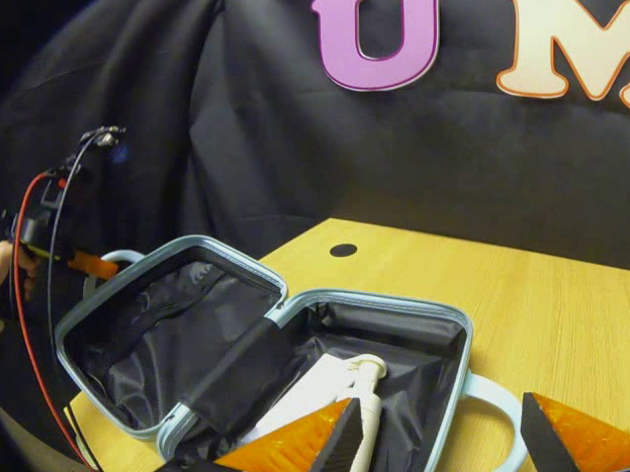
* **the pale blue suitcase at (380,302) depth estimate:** 36.3 cm
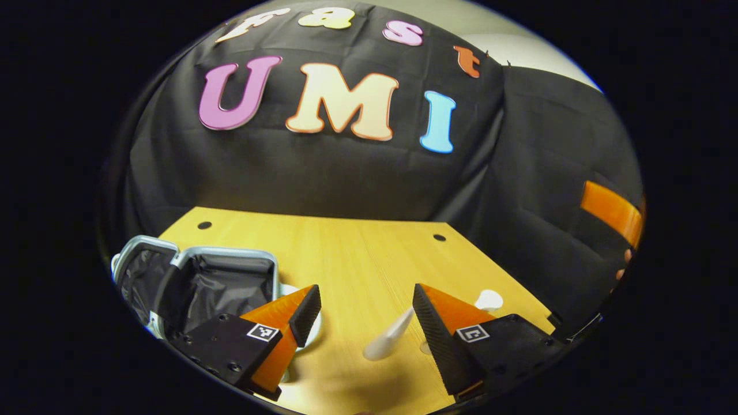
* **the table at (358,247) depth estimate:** 50.6 cm
